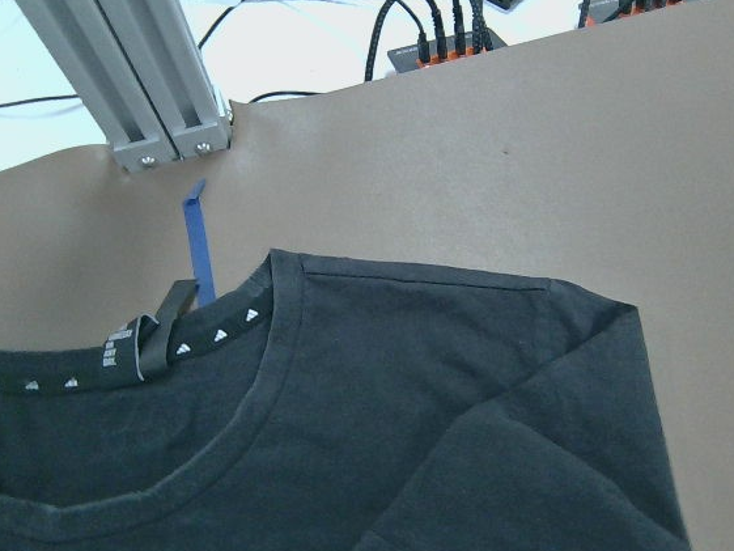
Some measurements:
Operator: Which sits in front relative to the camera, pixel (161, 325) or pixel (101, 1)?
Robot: It's pixel (101, 1).
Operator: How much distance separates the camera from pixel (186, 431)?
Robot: It's about 29.4 centimeters away.
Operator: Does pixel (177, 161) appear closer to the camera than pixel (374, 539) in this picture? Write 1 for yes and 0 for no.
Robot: 0
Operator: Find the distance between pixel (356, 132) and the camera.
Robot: The camera is 37.0 centimeters from pixel (356, 132).
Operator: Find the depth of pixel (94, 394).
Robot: Estimated at 30.4 centimeters.
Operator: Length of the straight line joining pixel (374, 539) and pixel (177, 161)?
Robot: I get 24.0 centimeters.
